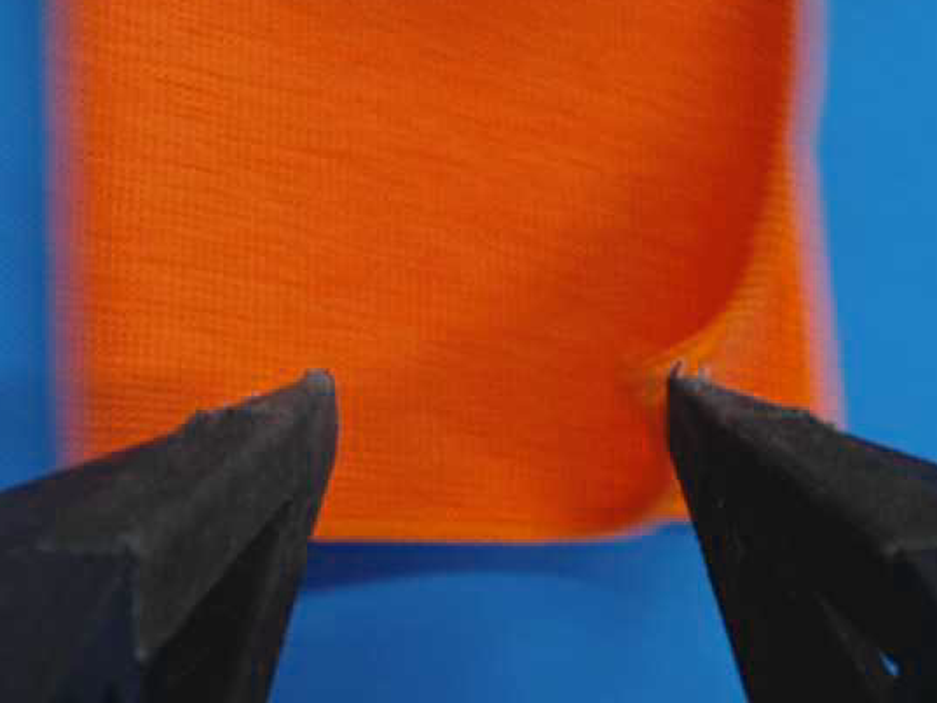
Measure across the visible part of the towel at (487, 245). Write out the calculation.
Physical size: about 14.4 cm
Edge pixels: (63, 245), (810, 245)
Size in the image = 810 - 63 = 747 px
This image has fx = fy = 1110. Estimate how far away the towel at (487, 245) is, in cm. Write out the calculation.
Distance from the camera = focal length * physical size / size in the image = 1110 * 14.4 / 747 = 21.4 cm
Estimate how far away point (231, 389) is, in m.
0.204
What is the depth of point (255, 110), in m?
0.209
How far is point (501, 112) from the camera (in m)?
0.219
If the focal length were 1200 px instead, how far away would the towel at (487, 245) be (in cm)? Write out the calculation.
Distance from the camera = focal length * physical size / size in the image = 1200 * 14.4 / 747 = 23.1 cm
